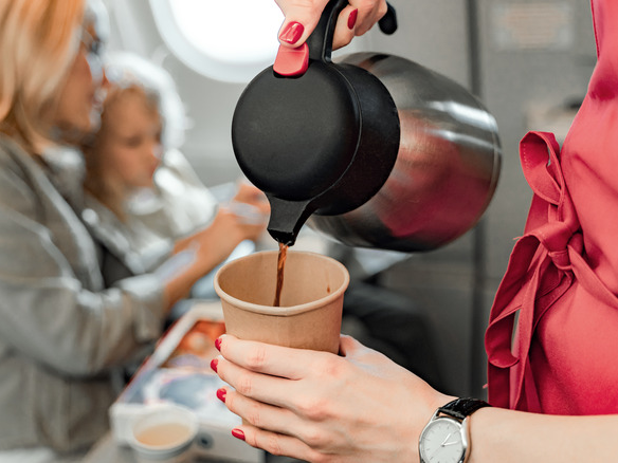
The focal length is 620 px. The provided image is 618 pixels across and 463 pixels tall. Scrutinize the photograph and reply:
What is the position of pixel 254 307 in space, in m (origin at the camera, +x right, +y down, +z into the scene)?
(-0.04, 0.06, 0.49)

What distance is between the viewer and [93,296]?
122 centimetres

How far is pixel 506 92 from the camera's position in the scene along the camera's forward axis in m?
1.60

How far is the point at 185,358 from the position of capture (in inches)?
45.7

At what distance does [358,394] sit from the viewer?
513 mm

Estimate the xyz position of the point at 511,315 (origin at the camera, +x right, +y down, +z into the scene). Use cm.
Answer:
(20, 8, 62)

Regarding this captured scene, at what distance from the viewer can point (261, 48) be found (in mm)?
2359

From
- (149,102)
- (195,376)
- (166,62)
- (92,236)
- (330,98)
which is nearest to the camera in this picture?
(330,98)

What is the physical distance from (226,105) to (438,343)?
1.22 m

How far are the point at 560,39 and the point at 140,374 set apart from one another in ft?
4.12

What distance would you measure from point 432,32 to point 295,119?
1229 mm

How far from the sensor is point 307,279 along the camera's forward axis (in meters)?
0.59

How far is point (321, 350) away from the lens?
1.79 ft

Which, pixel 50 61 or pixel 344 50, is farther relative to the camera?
pixel 344 50

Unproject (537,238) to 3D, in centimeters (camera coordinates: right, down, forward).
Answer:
(20, 1, 56)

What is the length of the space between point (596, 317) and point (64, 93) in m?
1.15

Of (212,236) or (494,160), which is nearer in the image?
(494,160)

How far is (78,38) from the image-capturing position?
1242 mm

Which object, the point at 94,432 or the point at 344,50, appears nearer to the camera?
the point at 94,432

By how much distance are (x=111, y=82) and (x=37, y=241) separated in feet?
3.02

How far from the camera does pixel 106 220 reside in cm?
185

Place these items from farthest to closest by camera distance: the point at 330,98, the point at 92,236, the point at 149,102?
the point at 149,102, the point at 92,236, the point at 330,98

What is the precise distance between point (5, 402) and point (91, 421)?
6.8 inches
